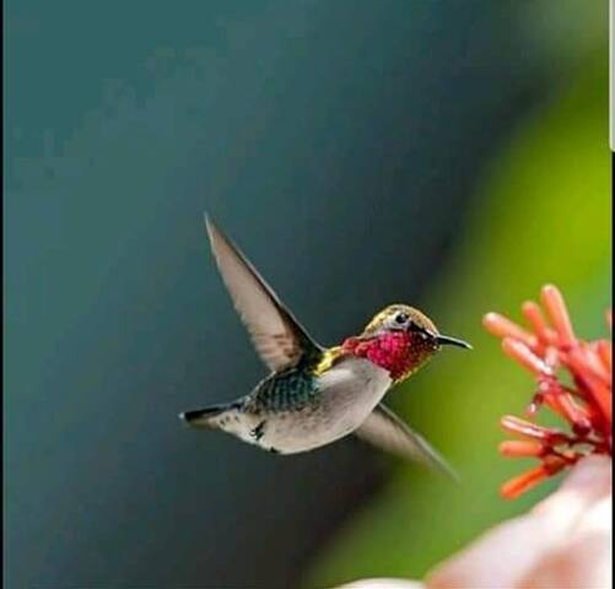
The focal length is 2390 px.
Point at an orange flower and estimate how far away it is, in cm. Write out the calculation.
Pixel: (551, 393)
Endpoints: (549, 285), (559, 471)
Size in pixels = sqrt((559 - 549)**2 + (471 - 285)**2) = 186 px
Actual size ~ 3.4 cm
Distance from the camera = focal length * actual size / size in pixels = 2390 * 3.4 / 186 = 43.7 cm
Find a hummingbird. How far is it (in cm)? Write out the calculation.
Pixel: (319, 372)
Endpoints: (224, 281), (452, 470)
Size in pixels = sqrt((452 - 224)**2 + (470 - 281)**2) = 296 px
Actual size ~ 5.6 cm
Distance from the camera = focal length * actual size / size in pixels = 2390 * 5.6 / 296 = 45.2 cm
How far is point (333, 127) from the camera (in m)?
0.564
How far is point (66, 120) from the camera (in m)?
0.545
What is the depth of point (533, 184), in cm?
60.9
